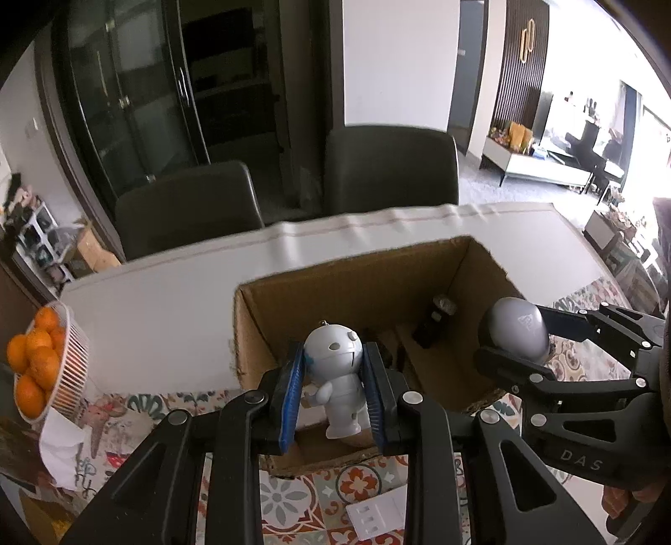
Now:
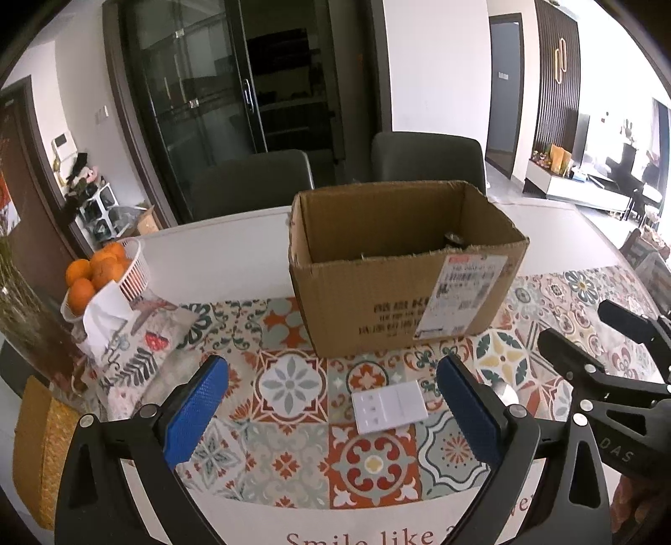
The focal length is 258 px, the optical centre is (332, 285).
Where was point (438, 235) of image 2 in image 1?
[424, 297]
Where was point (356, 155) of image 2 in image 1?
[303, 142]
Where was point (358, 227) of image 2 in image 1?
[328, 311]
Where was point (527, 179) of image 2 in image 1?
[484, 156]
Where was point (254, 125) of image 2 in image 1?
[189, 117]
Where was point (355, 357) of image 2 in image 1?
[340, 460]
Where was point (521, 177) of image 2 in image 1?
[477, 153]
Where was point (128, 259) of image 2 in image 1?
[62, 330]
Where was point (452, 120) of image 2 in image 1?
[411, 102]
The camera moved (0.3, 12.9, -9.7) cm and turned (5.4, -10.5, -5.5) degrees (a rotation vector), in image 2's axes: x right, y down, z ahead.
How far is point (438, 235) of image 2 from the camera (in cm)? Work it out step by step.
Match in image 1: (424, 297)
Lens distortion: too large to triangulate
Depth by eye ~ 36.0 cm
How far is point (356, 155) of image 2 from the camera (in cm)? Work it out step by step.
Match in image 1: (303, 142)
Lens distortion: too large to triangulate
Depth by eye ~ 149.4 cm
